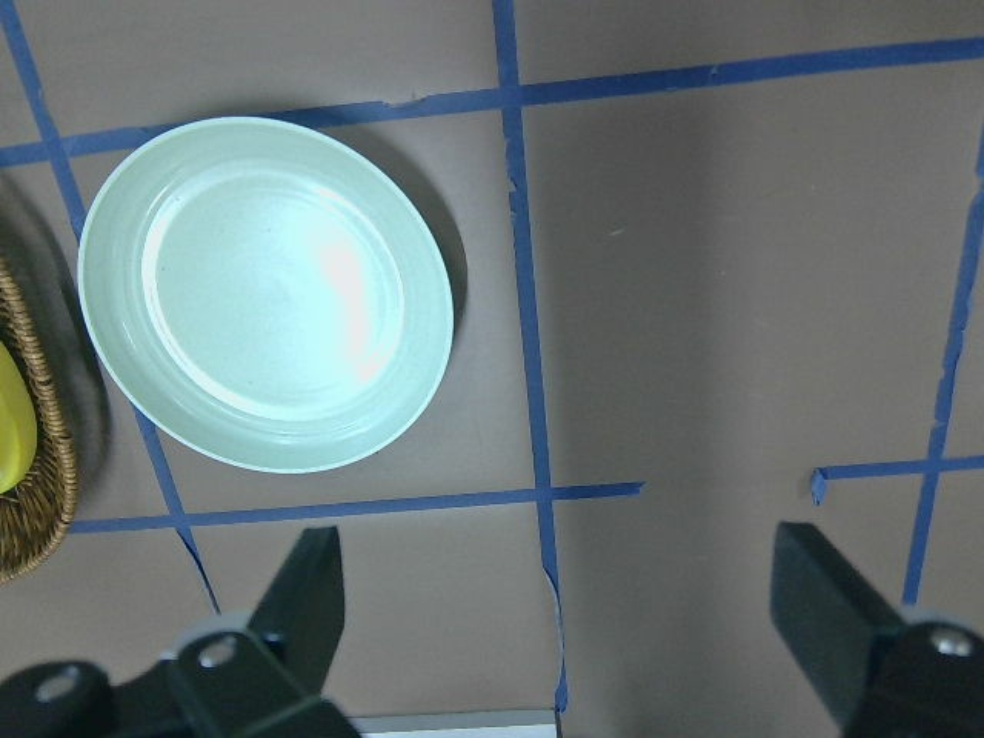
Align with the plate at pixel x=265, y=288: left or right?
Left.

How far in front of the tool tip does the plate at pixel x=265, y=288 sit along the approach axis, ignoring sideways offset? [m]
0.241 metres.

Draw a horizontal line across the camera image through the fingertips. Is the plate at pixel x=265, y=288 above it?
Yes.

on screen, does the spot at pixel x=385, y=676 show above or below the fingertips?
Below.

